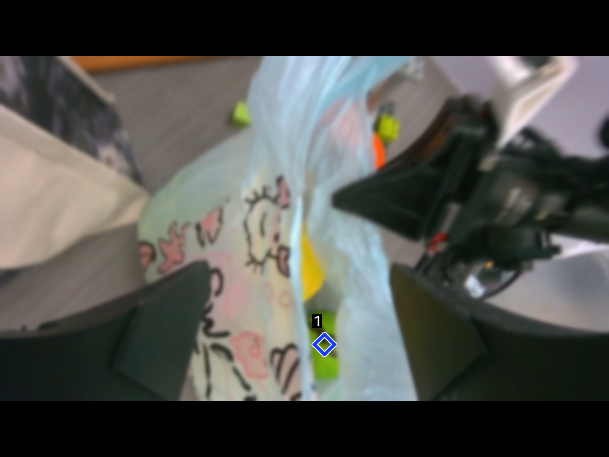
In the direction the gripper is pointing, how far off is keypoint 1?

4.8 cm from the fingertips.

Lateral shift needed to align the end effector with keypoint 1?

Approximately 2.7 cm right.

